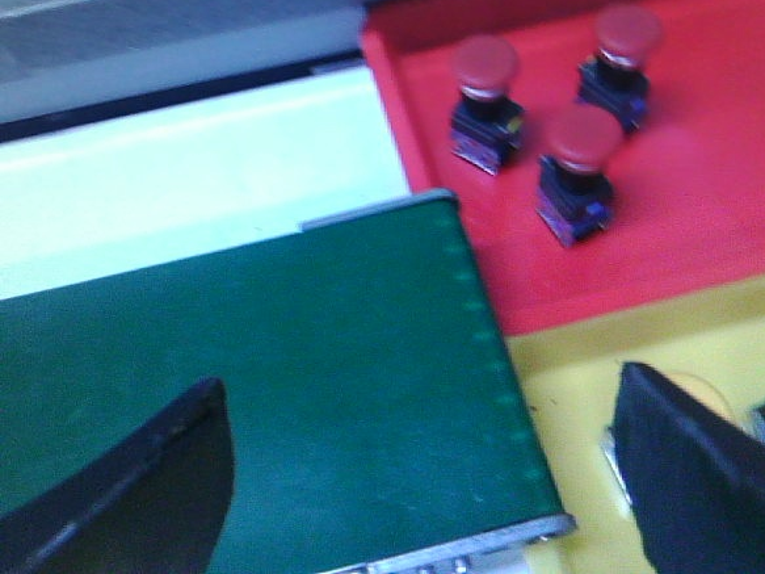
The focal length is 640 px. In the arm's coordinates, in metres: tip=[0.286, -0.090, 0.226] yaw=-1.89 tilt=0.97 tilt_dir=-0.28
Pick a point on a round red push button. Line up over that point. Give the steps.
Round red push button: pixel (584, 134)
Where the gripper would land: (459, 561)
Error right in the image ≈ 0.072 m
Error up in the image ≈ 0.186 m
Image right, in the arm's axes = (cos(yaw), sin(yaw)) = (cos(-1.89), sin(-1.89)) = (-0.314, -0.949)
Image up, in the arm's axes = (-sin(yaw), cos(yaw)) = (0.949, -0.314)
Move = error right × image right + error up × image up = 0.072 × (-0.314, -0.949) + 0.186 × (0.949, -0.314) = (0.154, -0.127) m
Goal = tip + move = (0.286, -0.090) + (0.154, -0.127) = (0.440, -0.217) m
Distance to move = √(0.154² + (-0.127)²) = 0.200 m
Lined up before moving (within 0.02 m)? 0.200 ≥ 0.02, so no
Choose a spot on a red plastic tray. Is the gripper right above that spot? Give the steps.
Red plastic tray: pixel (727, 180)
Where the gripper would land: (459, 561)
Error right in the image ≈ 0.171 m
Error up in the image ≈ 0.213 m
Image right, in the arm's axes = (cos(yaw), sin(yaw)) = (cos(-1.89), sin(-1.89)) = (-0.314, -0.949)
Image up, in the arm's axes = (-sin(yaw), cos(yaw)) = (0.949, -0.314)
Move = error right × image right + error up × image up = 0.171 × (-0.314, -0.949) + 0.213 × (0.949, -0.314) = (0.148, -0.229) m
Goal = tip + move = (0.286, -0.090) + (0.148, -0.229) = (0.434, -0.319) m
Distance to move = √(0.148² + (-0.229)²) = 0.273 m
Lined up (within 0.02 m)? 0.273 ≥ 0.02, so no
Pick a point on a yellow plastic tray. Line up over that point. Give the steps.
Yellow plastic tray: pixel (748, 336)
Where the gripper would land: (459, 561)
Error right in the image ≈ 0.155 m
Error up in the image ≈ 0.113 m
Image right, in the arm's axes = (cos(yaw), sin(yaw)) = (cos(-1.89), sin(-1.89)) = (-0.314, -0.949)
Image up, in the arm's axes = (-sin(yaw), cos(yaw)) = (0.949, -0.314)
Move = error right × image right + error up × image up = 0.155 × (-0.314, -0.949) + 0.113 × (0.949, -0.314) = (0.059, -0.183) m
Goal = tip + move = (0.286, -0.090) + (0.059, -0.183) = (0.345, -0.273) m
Distance to move = √(0.059² + (-0.183)²) = 0.192 m
Lined up before moving (within 0.02 m)? 0.192 ≥ 0.02, so no
